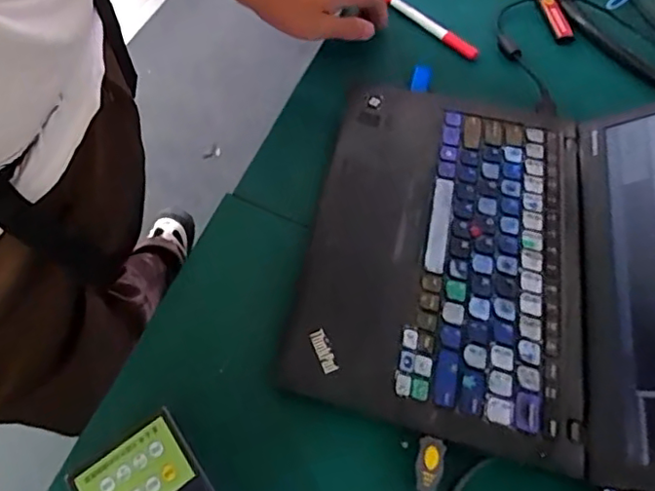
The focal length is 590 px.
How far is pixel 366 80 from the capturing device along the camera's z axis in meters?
0.596

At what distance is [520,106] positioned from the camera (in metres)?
0.592

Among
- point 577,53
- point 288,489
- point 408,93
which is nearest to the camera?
point 288,489

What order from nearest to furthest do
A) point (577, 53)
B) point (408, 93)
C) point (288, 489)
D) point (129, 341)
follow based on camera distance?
1. point (288, 489)
2. point (408, 93)
3. point (577, 53)
4. point (129, 341)

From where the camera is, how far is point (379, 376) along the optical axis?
1.498 ft

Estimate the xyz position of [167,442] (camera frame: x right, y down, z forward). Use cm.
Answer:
(-10.8, 12.6, 40.5)

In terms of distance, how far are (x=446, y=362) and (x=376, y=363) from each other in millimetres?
50

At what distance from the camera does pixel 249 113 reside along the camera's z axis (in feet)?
5.102

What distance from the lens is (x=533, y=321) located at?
480 mm

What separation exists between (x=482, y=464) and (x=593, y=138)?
29.8cm

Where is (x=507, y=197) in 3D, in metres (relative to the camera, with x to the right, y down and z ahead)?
(0.149, -0.046, 0.532)

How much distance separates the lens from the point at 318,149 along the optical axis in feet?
1.811

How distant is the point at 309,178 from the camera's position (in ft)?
1.750

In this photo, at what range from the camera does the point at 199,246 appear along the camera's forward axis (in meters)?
0.494

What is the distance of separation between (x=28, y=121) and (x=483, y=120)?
40.0 cm

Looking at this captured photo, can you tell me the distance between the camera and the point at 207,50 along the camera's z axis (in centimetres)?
159.2

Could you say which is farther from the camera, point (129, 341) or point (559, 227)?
point (129, 341)

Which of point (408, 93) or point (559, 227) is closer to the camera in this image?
point (559, 227)

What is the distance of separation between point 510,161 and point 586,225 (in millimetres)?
78

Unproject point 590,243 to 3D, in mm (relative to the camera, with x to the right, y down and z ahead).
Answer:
(204, -8, 515)

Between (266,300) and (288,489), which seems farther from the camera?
(266,300)

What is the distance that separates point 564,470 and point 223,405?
0.226 meters

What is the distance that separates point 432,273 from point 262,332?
0.141 metres
